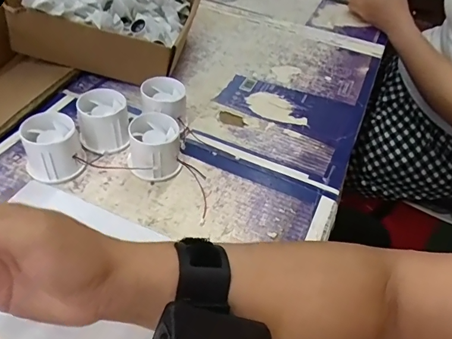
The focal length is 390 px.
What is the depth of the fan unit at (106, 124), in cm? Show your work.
Endpoints: (102, 88), (102, 153)
Real size: about 7.3 cm
Apparent size = 153 - 88 = 65 px
Distance = focal length * real size / apparent size = 390 * 7.3 / 65 = 43.8 cm
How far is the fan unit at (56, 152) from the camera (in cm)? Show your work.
Endpoints: (52, 111), (52, 183)
Real size: about 7.4 cm
Apparent size = 183 - 111 = 72 px
Distance = focal length * real size / apparent size = 390 * 7.4 / 72 = 40.1 cm
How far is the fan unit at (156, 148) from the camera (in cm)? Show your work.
Endpoints: (154, 112), (154, 181)
Real size: about 7.3 cm
Apparent size = 181 - 112 = 69 px
Distance = focal length * real size / apparent size = 390 * 7.3 / 69 = 41.3 cm
